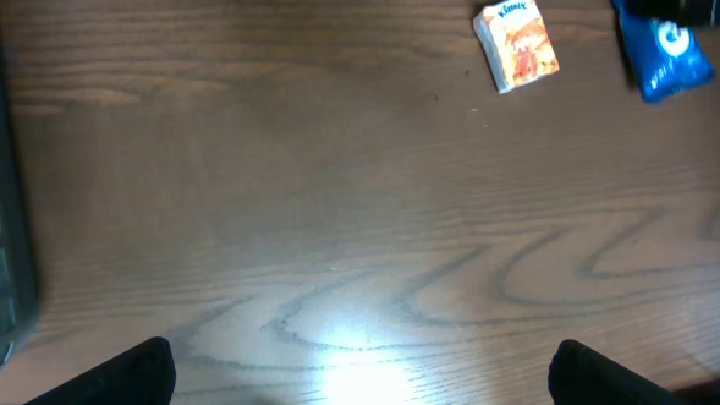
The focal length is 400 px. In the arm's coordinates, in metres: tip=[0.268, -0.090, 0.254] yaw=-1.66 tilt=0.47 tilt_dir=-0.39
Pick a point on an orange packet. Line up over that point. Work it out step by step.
Orange packet: at (510, 29)
Going straight down, the gripper lands at: (313, 255)
Gap right in the image ≈ 0.165 m
Gap up in the image ≈ 0.198 m
Image right, in the arm's axes = (cos(yaw), sin(yaw)) = (cos(-1.66), sin(-1.66)) = (-0.089, -0.996)
Image up, in the arm's axes = (-sin(yaw), cos(yaw)) = (0.996, -0.089)
Move = gap right · image right + gap up · image up = 0.165 · (-0.089, -0.996) + 0.198 · (0.996, -0.089) = (0.183, -0.182) m
Goal = tip + move = (0.268, -0.090) + (0.183, -0.182) = (0.451, -0.272) m
Length of the move = √(0.183² + (-0.182)²) = 0.258 m
Lined up before the move (within 0.02 m)? 0.258 ≥ 0.02, so no
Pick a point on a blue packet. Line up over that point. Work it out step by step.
Blue packet: at (670, 65)
Going straight down, the gripper lands at: (313, 255)
Gap right in the image ≈ 0.320 m
Gap up in the image ≈ 0.176 m
Image right, in the arm's axes = (cos(yaw), sin(yaw)) = (cos(-1.66), sin(-1.66)) = (-0.089, -0.996)
Image up, in the arm's axes = (-sin(yaw), cos(yaw)) = (0.996, -0.089)
Move = gap right · image right + gap up · image up = 0.320 · (-0.089, -0.996) + 0.176 · (0.996, -0.089) = (0.147, -0.334) m
Goal = tip + move = (0.268, -0.090) + (0.147, -0.334) = (0.415, -0.424) m
Length of the move = √(0.147² + (-0.334)²) = 0.365 m
Lined up before the move (within 0.02 m)? 0.365 ≥ 0.02, so no
